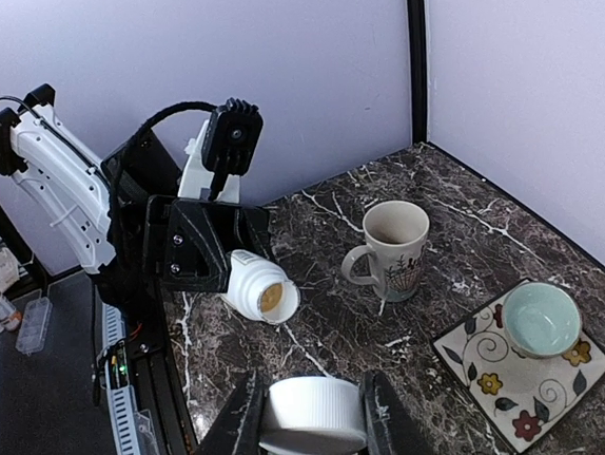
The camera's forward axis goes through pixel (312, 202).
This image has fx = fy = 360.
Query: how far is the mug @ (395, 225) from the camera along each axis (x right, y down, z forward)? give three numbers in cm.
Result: (12.4, 3.3, 52.3)
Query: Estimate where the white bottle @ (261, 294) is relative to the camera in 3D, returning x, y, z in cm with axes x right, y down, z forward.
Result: (-2.5, 4.6, 17.6)
